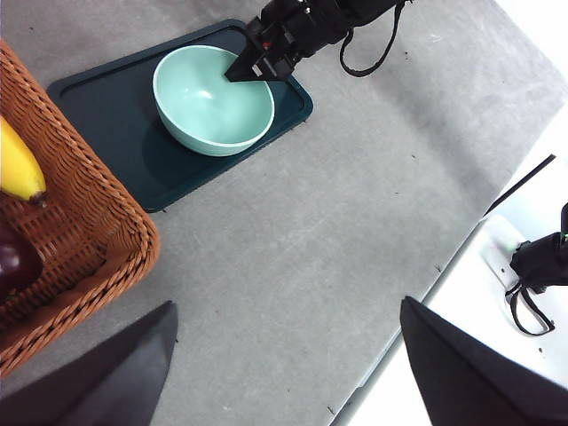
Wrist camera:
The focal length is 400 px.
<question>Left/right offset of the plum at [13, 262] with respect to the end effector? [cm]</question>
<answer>left: 19.6</answer>
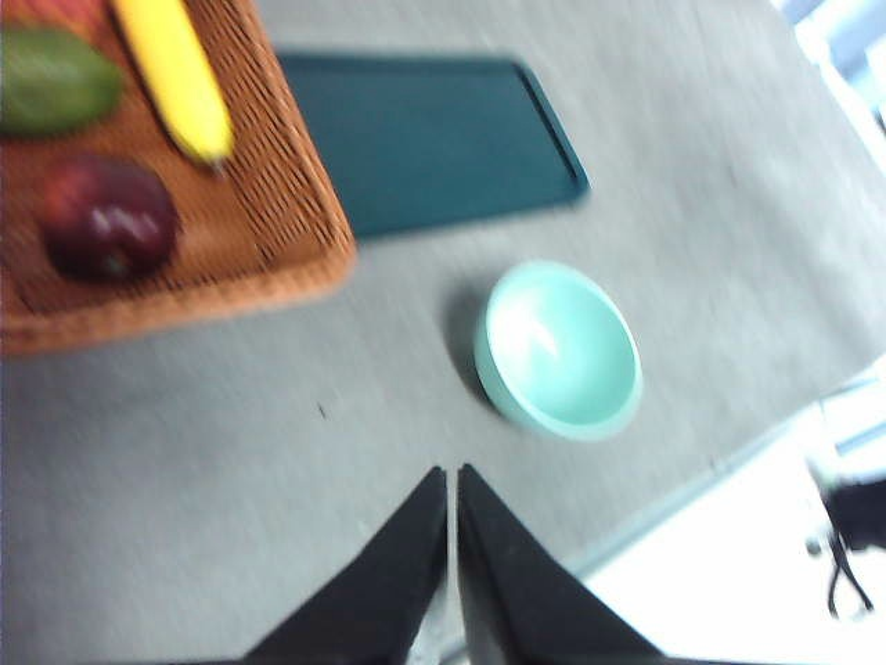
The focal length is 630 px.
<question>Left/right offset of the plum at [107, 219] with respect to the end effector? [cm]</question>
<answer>left: 16.6</answer>
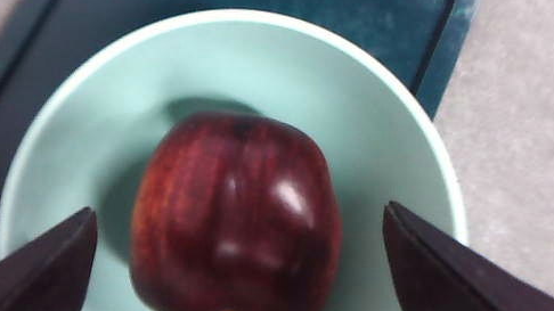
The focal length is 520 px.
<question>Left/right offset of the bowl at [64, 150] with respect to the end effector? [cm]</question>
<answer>left: 5.5</answer>
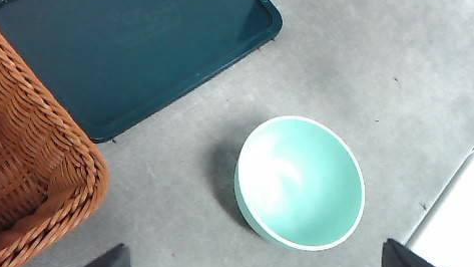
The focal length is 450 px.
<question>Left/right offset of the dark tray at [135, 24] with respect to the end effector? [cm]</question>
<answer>left: 12.1</answer>
